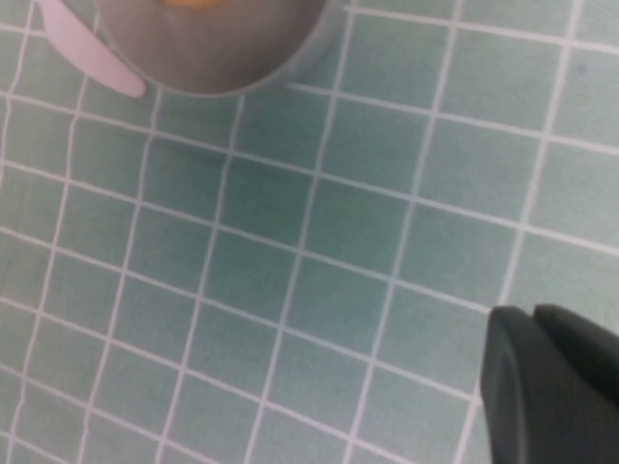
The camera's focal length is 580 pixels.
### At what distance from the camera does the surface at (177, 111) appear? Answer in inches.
12.3 in

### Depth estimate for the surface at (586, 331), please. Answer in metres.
0.100 m

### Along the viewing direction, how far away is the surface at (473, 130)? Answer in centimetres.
26.2 cm

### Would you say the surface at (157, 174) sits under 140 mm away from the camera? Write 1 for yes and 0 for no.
0

